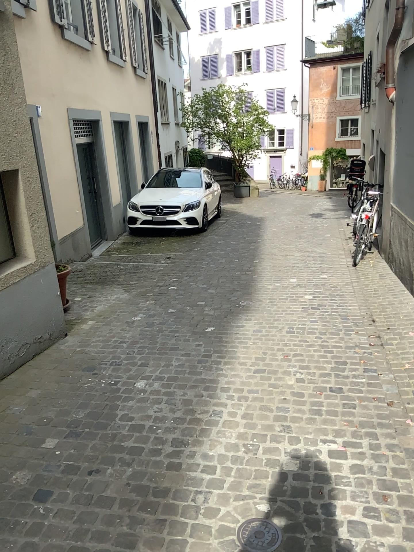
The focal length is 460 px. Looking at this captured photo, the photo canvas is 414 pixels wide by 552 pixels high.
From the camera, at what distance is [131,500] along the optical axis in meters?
2.13

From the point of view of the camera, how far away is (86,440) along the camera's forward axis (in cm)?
260

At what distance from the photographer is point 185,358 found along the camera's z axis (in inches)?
143

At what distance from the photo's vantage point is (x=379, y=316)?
434cm

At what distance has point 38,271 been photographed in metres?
3.88

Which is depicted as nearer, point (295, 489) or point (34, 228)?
point (295, 489)

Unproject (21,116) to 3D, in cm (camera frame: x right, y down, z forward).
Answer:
(-139, -116, 345)

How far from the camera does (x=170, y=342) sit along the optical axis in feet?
12.9

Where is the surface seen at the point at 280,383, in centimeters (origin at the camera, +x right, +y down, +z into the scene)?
(51, 79, 317)

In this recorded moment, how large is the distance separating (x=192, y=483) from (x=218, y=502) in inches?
7.0

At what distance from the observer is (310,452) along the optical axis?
7.94 ft

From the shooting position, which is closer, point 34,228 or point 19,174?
point 19,174

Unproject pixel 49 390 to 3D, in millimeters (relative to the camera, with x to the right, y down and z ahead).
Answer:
(-1082, 832, 3168)

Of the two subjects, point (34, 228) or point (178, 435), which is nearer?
point (178, 435)

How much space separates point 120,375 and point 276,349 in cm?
126

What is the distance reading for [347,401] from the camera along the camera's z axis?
2914 mm

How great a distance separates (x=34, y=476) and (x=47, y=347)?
1.75m

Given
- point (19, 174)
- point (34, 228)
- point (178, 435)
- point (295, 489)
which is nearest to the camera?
point (295, 489)

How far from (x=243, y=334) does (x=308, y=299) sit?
121 centimetres

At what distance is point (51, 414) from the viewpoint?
9.41 ft

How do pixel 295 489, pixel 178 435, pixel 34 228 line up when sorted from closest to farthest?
1. pixel 295 489
2. pixel 178 435
3. pixel 34 228

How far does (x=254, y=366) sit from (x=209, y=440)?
0.98 m

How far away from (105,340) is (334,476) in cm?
238
